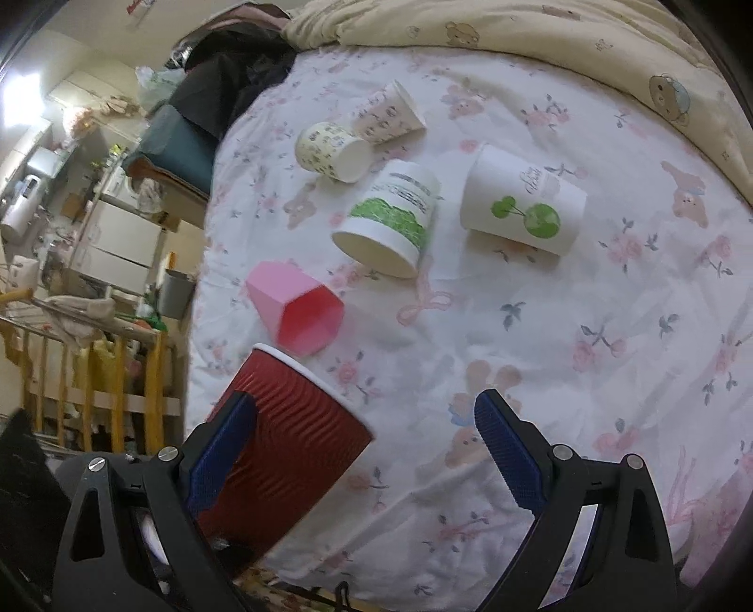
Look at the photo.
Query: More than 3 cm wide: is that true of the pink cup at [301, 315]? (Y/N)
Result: Y
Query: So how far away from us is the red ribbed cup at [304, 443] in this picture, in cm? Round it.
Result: 11 cm
